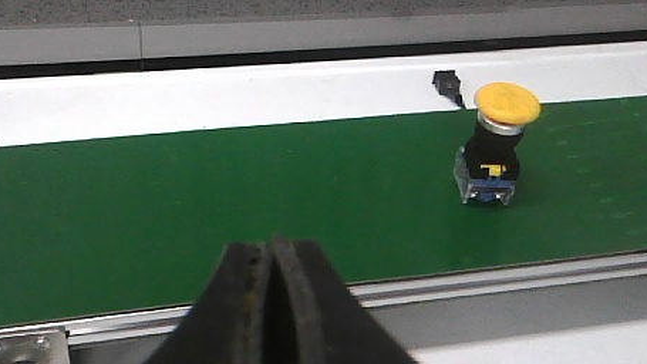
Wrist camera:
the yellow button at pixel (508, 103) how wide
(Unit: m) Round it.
0.04 metres.

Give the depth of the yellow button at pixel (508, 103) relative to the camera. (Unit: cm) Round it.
41 centimetres.

